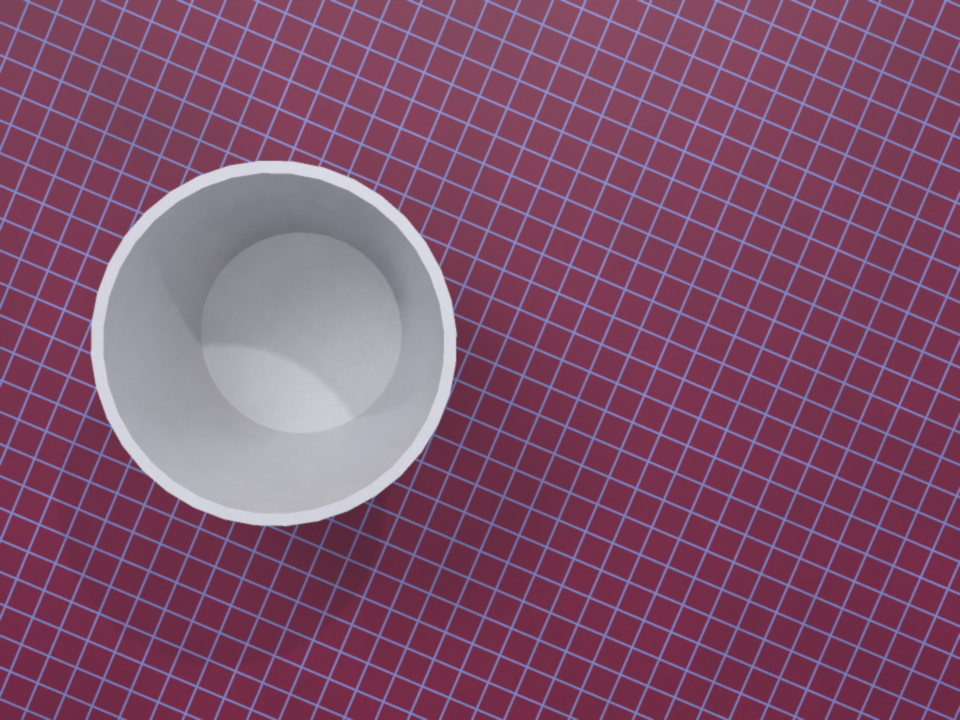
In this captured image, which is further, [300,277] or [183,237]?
[300,277]

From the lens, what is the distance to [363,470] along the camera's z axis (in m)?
0.503

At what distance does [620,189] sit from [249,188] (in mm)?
117

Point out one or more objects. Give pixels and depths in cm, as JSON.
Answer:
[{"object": "cup", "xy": [273, 343], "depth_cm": 56.0}]

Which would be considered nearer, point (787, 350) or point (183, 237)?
point (183, 237)

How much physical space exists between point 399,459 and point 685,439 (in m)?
0.111

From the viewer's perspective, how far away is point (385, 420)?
531 millimetres

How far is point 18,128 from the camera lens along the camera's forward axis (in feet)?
1.840

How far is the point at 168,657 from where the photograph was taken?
56.8cm

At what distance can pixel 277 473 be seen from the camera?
1.711 feet

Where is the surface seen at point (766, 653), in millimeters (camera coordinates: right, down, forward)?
(82, 84, 568)

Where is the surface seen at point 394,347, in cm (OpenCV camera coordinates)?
(-2.4, -0.4, 56.0)

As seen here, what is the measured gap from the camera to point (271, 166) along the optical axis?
19.04 inches

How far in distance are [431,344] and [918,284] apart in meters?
0.150

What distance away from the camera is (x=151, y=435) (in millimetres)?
498

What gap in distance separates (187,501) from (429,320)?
0.077 metres

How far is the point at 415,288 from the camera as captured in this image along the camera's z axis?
515 millimetres
